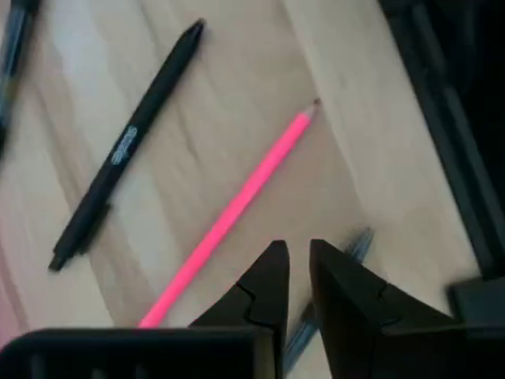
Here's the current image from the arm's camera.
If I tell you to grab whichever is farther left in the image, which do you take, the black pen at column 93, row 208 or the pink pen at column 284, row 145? the black pen
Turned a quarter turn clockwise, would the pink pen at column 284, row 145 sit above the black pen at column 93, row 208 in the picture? no
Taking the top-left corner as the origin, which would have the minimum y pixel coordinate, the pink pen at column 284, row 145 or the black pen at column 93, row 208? the pink pen
